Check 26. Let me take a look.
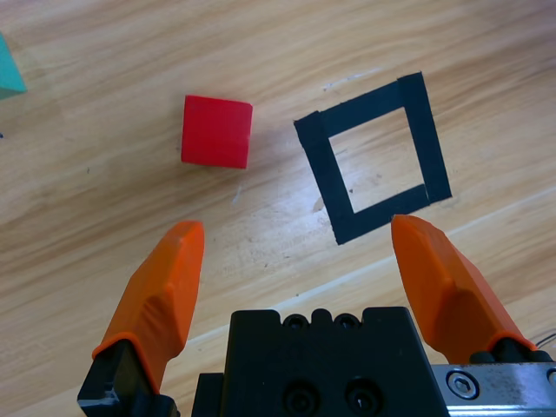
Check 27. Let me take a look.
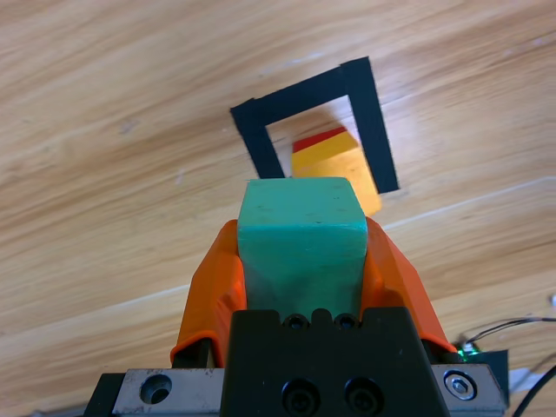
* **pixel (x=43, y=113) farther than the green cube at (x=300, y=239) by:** 15.1 centimeters
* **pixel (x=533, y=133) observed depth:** 24.7 centimeters
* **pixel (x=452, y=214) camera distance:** 27.6 centimeters
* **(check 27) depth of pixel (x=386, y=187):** 26.8 centimeters
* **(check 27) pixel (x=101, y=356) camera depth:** 35.8 centimeters
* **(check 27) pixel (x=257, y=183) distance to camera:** 12.6 centimeters
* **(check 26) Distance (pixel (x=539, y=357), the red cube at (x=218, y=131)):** 17.8 centimeters
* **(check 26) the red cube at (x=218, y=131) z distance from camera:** 20.4 centimeters
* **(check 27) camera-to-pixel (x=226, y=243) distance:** 11.6 centimeters
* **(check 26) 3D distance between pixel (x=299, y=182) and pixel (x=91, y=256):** 16.4 centimeters
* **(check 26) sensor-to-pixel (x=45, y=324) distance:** 26.0 centimeters
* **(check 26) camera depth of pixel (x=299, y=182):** 25.9 centimeters
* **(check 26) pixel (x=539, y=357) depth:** 7.7 centimeters
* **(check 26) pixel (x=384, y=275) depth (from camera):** 28.6 centimeters
